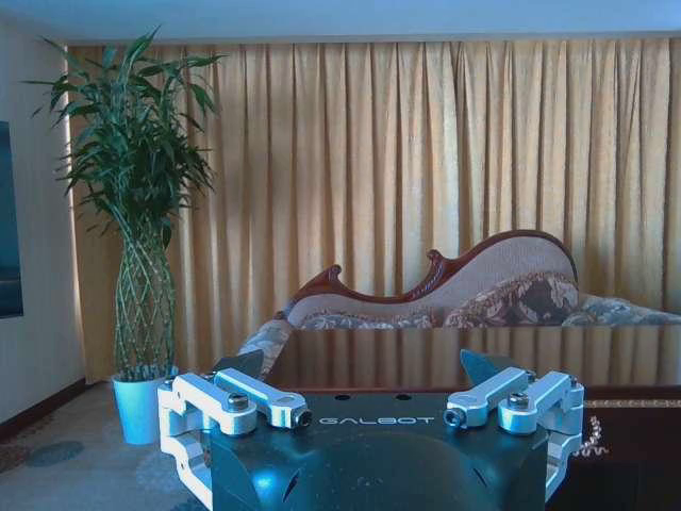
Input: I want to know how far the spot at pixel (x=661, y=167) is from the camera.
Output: That's 2.85 m.
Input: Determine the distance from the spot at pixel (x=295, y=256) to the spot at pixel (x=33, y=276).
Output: I get 1.59 m.
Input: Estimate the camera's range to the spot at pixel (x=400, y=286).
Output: About 2.91 m from the camera.
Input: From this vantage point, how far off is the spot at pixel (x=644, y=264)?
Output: Roughly 2.92 m from the viewpoint.
